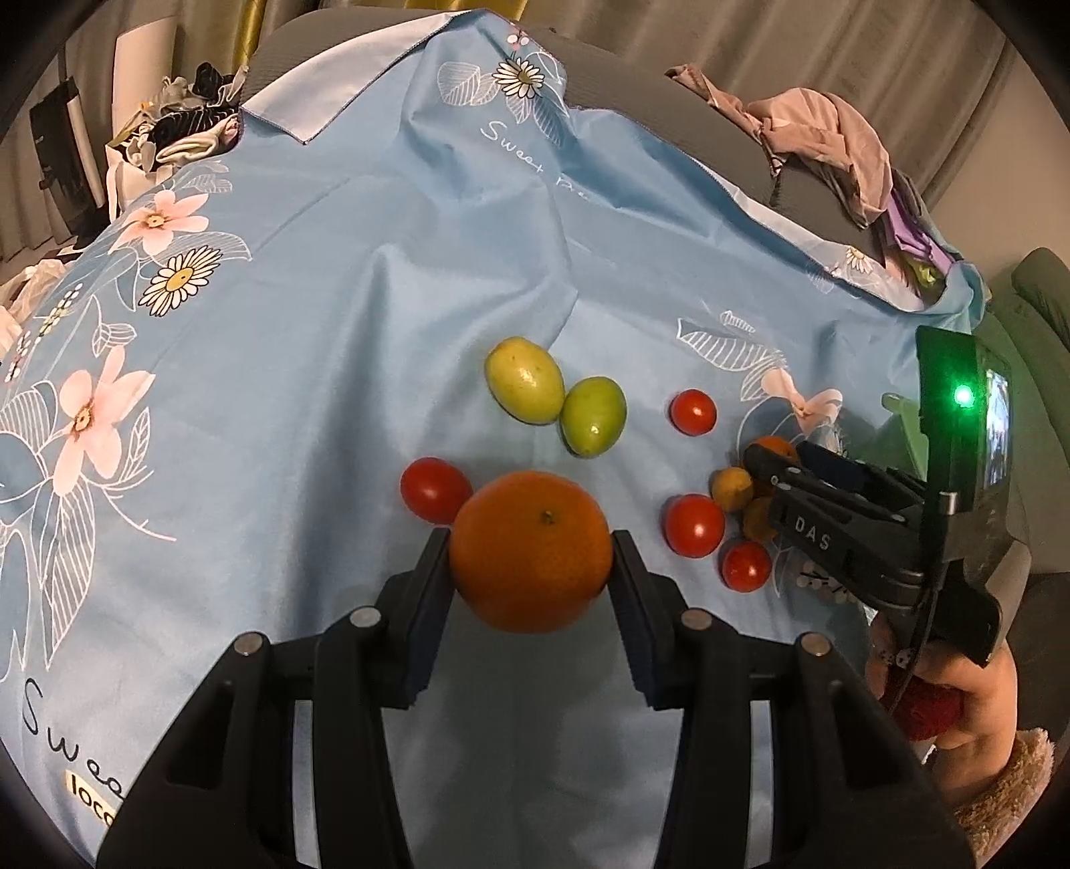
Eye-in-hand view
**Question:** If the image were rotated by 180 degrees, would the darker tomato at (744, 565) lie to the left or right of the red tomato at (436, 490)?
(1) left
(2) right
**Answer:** (1)

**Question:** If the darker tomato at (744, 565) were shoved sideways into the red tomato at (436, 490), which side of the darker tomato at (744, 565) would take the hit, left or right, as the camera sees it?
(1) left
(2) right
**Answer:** (1)

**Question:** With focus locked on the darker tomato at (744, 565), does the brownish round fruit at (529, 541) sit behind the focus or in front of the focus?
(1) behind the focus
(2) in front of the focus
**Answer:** (2)

